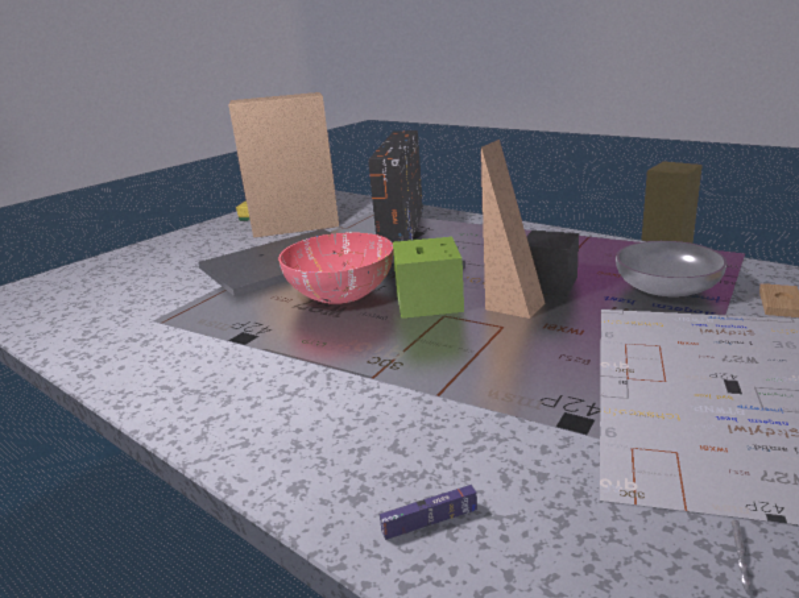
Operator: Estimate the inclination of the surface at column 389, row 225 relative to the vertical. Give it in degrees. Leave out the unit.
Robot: 0
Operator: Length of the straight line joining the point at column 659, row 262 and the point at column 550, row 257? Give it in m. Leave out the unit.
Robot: 0.15
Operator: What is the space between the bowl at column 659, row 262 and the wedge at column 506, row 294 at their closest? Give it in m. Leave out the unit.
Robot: 0.09
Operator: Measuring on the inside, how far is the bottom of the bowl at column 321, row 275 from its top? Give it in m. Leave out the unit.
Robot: 0.05
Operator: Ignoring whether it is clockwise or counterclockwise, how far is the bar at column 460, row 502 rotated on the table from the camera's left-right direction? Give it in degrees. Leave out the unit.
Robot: 19
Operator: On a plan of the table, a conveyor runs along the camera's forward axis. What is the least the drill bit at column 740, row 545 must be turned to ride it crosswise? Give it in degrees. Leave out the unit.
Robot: 71
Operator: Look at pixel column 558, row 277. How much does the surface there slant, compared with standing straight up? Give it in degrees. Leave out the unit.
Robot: 0
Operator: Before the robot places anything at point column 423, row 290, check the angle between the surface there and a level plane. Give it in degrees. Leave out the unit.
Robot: 90
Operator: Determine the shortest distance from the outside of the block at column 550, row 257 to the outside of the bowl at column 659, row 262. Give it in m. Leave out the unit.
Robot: 0.04
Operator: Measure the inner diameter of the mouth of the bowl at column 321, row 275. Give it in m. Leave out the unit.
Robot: 0.13
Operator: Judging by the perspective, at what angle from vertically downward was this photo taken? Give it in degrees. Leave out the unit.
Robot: 66
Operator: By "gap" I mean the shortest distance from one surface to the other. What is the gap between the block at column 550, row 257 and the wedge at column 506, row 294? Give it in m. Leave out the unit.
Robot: 0.02
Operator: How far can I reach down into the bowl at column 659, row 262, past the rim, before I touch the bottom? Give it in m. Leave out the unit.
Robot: 0.03
